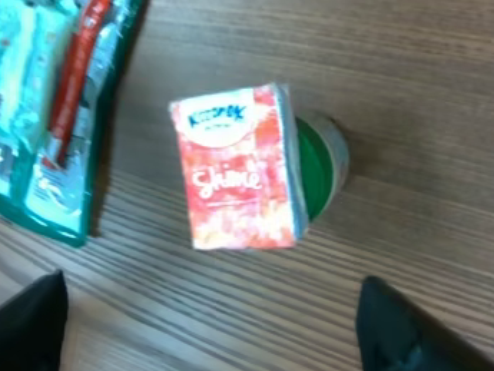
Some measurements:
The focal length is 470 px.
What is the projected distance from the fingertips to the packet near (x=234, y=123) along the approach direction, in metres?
Around 0.120 m to go.
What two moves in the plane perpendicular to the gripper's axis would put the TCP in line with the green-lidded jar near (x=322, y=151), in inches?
It's 2.2 in to the right and 1.5 in down in the gripper's frame.
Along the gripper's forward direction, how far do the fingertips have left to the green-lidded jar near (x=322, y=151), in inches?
The green-lidded jar near (x=322, y=151): 5.4 in.
